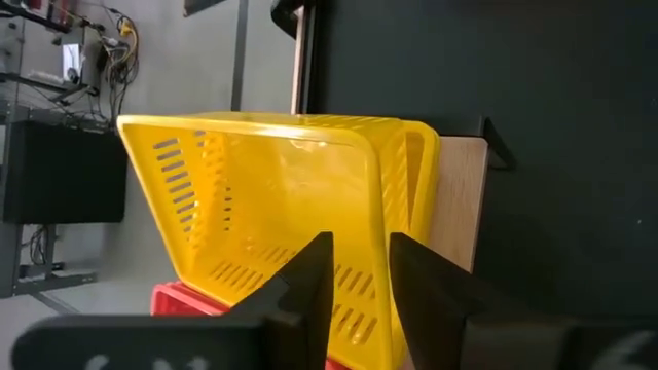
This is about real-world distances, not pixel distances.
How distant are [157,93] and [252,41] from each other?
34.37 inches

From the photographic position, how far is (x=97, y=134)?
2.130 meters

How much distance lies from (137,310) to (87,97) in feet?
5.794

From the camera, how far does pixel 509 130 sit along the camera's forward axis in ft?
1.028

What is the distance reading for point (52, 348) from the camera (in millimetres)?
35

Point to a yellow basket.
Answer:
(266,206)

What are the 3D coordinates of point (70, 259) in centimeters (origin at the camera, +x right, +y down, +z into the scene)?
(-214.8, 58.6, 270.4)

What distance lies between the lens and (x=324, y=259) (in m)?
0.082

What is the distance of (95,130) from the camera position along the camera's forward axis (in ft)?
7.493

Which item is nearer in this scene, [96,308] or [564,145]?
[564,145]

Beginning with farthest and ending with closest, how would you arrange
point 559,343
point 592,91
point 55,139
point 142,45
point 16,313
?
point 16,313 → point 142,45 → point 55,139 → point 592,91 → point 559,343

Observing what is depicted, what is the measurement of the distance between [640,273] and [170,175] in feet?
1.163

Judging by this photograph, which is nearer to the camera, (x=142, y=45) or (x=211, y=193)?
(x=211, y=193)

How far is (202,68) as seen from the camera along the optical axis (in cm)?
195.8

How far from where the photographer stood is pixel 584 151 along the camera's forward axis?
0.281 metres

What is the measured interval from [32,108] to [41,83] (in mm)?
781

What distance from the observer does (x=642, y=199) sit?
0.852ft

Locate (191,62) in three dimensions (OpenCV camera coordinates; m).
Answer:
(-0.855, -0.769, 2.018)
